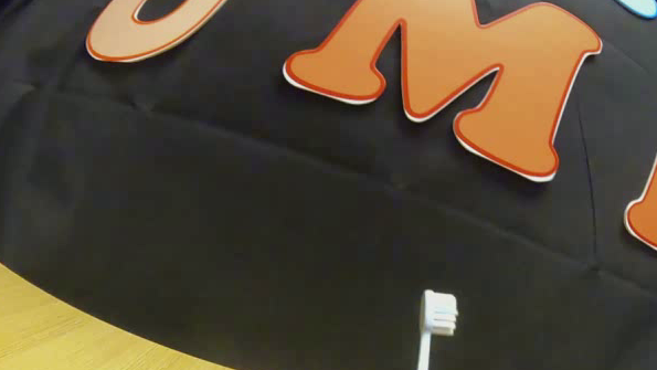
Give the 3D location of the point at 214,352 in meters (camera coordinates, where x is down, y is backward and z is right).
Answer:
(0.222, -0.384, -0.157)

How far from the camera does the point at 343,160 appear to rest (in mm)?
413

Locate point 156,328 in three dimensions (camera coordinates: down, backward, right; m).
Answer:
(0.184, -0.384, -0.235)

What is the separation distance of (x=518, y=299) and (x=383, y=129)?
316 millimetres

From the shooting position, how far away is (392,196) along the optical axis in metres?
0.409

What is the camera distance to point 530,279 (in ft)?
1.345

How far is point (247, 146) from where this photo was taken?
41.3cm

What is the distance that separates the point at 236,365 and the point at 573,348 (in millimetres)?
506

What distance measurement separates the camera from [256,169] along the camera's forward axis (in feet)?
1.345

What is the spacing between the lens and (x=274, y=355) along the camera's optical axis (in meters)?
0.385

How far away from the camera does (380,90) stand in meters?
0.413

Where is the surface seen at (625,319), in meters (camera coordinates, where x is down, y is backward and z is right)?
(0.236, -0.395, 0.493)

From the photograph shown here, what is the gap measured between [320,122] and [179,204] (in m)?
0.199

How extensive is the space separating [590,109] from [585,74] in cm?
6.9

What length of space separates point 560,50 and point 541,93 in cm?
10.3

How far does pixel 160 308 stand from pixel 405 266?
0.315 meters

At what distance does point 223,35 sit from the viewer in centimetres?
42.4

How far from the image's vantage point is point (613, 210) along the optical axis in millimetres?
410
